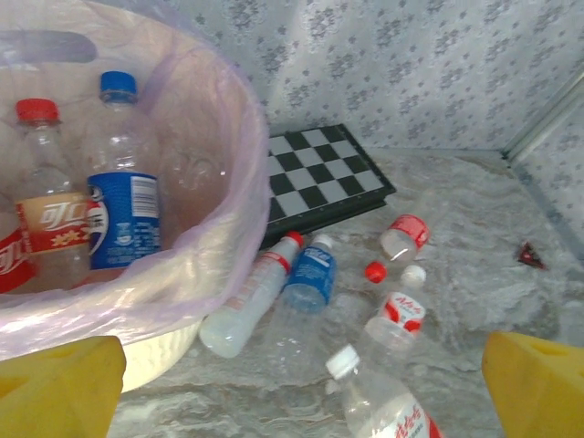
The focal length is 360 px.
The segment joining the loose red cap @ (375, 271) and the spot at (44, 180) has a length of 41 centimeters.
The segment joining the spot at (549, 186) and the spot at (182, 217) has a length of 88 centimeters.
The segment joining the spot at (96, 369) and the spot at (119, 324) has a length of 10 centimeters.
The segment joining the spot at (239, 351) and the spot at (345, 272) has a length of 21 centimeters.
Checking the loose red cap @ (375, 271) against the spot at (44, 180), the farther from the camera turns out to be the loose red cap @ (375, 271).
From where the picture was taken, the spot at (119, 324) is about 17 centimeters away.
